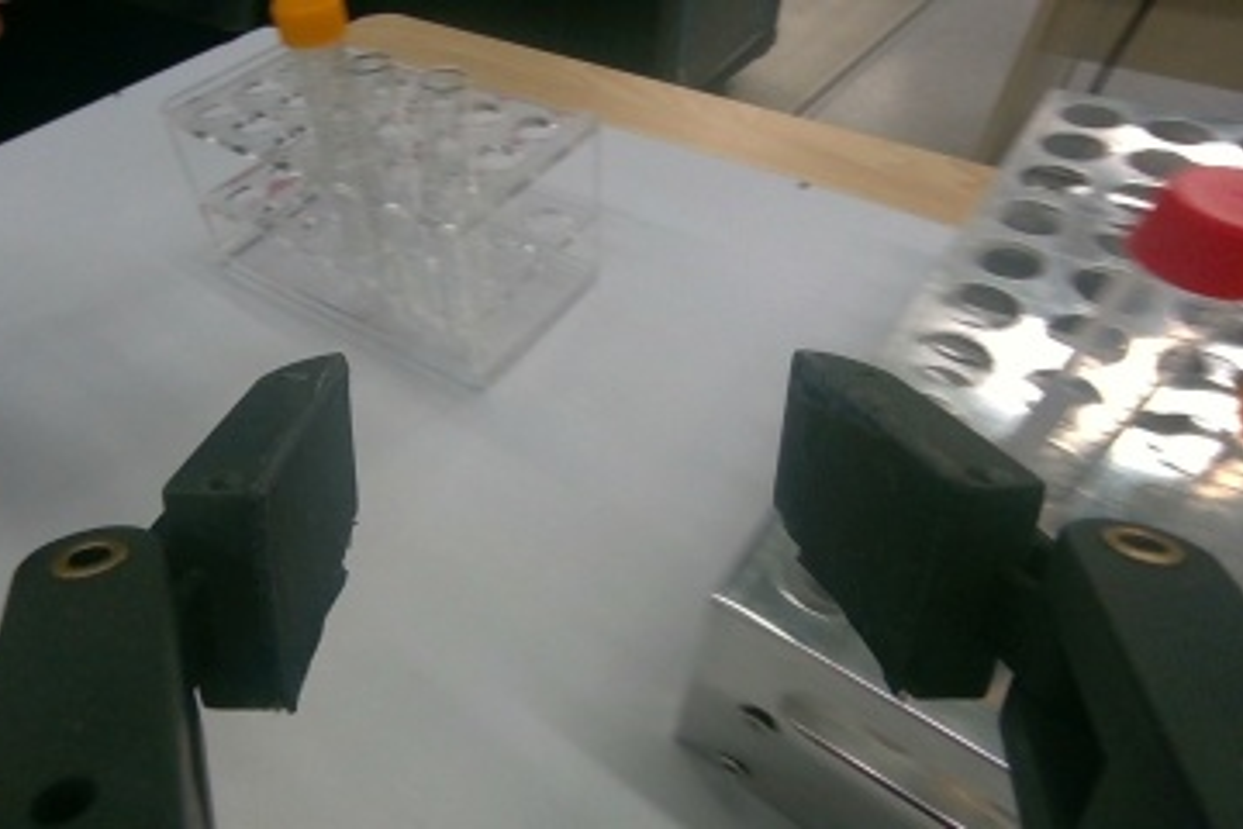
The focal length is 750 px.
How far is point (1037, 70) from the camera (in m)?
1.30
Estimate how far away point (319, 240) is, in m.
0.28
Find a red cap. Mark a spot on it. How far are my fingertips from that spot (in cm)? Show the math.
Where the fingertips would meet: at (573, 458), depth ≈ 11.2 cm
Red cap: at (1189, 240), depth ≈ 10.8 cm
Ahead = object depth - fingertip depth = 10.8 - 11.2 = -0.4 cm
Right of the fingertips ≈ 8.9 cm
Down from the fingertips ≈ -3.2 cm
Total distance = √(ahead² + right² + down²) = √((-0.4)² + 8.9² + (-3.2)²) = 9.5 cm
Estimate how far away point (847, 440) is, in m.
0.09
